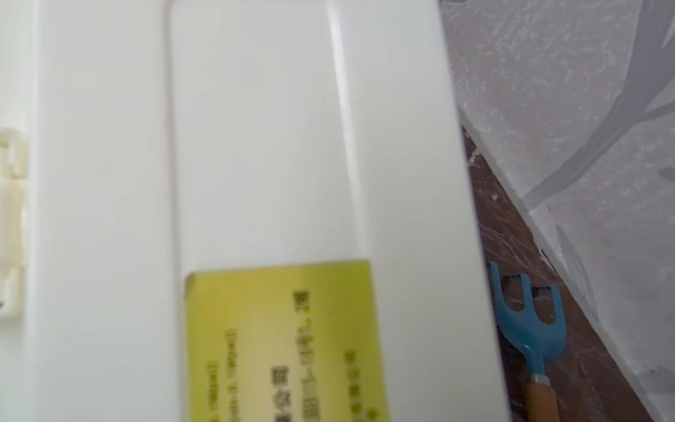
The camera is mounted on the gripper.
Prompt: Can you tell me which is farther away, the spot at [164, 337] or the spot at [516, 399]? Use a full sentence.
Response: From the camera's viewpoint, the farther of the spot at [164, 337] and the spot at [516, 399] is the spot at [516, 399].

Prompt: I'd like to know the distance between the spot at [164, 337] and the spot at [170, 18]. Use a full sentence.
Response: Taking depth into account, the spot at [164, 337] and the spot at [170, 18] are 43 millimeters apart.

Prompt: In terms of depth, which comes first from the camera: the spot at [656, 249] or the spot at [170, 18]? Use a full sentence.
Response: Looking at the spot at [656, 249] and the spot at [170, 18], what sits nearer the lens is the spot at [170, 18].

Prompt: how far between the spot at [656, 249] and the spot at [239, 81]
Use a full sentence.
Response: The direct distance between the spot at [656, 249] and the spot at [239, 81] works out to 580 millimeters.

